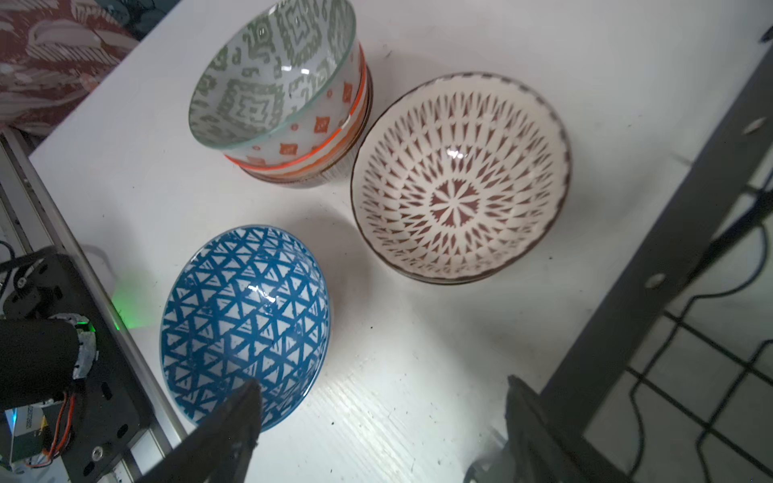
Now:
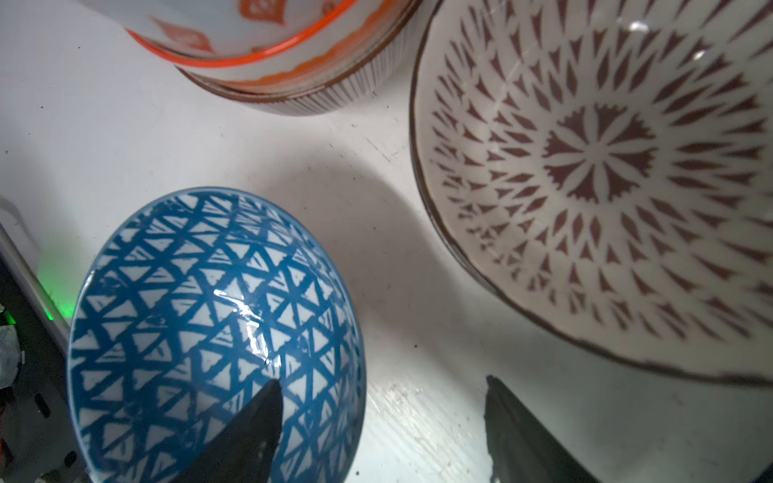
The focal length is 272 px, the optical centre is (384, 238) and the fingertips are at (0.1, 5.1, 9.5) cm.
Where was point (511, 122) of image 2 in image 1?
[412, 189]
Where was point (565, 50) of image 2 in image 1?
[434, 154]
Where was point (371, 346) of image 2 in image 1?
[343, 330]
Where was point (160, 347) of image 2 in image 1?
[207, 328]
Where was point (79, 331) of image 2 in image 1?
[168, 309]
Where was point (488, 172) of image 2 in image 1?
[400, 214]
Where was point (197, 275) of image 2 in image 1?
[234, 284]
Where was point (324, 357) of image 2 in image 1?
[311, 334]
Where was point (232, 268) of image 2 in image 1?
[255, 279]
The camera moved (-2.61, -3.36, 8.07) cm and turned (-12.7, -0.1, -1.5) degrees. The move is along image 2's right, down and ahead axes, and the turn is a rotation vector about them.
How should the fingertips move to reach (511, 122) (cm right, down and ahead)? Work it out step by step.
Same point in image 1: (412, 189)
Lens distortion: small
Corrected for the turn = (412, 189) rotated by (12.7, 0.1, 1.5) degrees = (417, 124)
Parallax in x = 417 − 511 = -94 px
Pixels from centre = 417 − 384 = 33 px
Depth = (focal length × move right − pixels from centre × move ahead) / parallax = (272 × (-2.61) − 33 × 8.07) / (-94) = (-709.92 − 266.31) / (-94) = -976.23 / (-94) = 10.4 cm
Right of the camera ≈ 4.9 cm
Down from the camera ≈ -4.1 cm
From the fingertips = (right, down, depth) − fingertips = (4.9, -4.1, 10.4) − (0.1, 5.1, 9.5) = (4.8, -9.2, 0.9) cm
Is that point where the fingertips would close? no
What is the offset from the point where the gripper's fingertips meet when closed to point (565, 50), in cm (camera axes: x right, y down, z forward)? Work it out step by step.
Same point in image 1: (434, 154)
Lens distortion: small
Corrected for the turn = (434, 154) rotated by (12.7, 0.1, 1.5) degrees = (443, 83)
Parallax in x = 443 − 565 = -122 px
Pixels from centre = 443 − 384 = 59 px
Depth = (focal length × move right − pixels from centre × move ahead) / parallax = (272 × (-2.61) − 59 × 8.07) / (-122) = (-709.92 − 476.13) / (-122) = -1186.05 / (-122) = 9.7 cm
Right of the camera ≈ 6.5 cm
Down from the camera ≈ -6.3 cm
From the fingertips = (right, down, depth) − fingertips = (6.5, -6.3, 9.7) − (0.1, 5.1, 9.5) = (6.4, -11.4, 0.2) cm
Is that point where the fingertips would close? no
